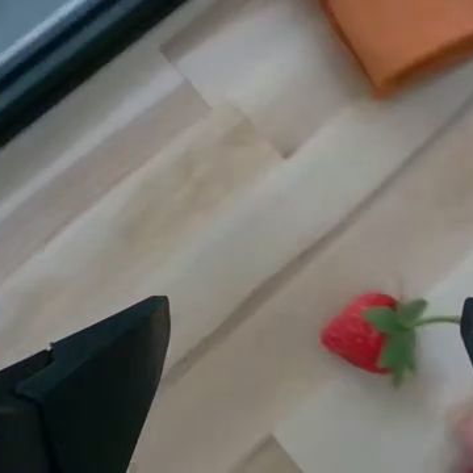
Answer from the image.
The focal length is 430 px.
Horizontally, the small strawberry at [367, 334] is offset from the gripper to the right.
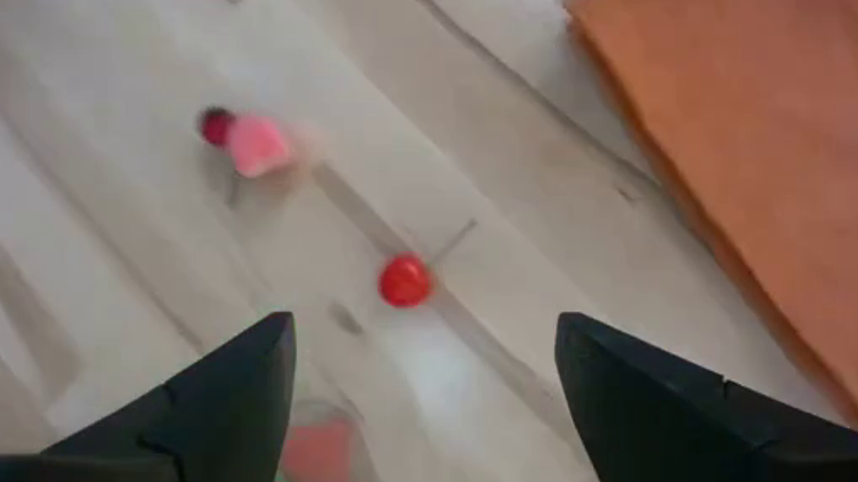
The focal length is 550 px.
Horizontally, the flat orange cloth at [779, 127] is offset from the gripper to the right.
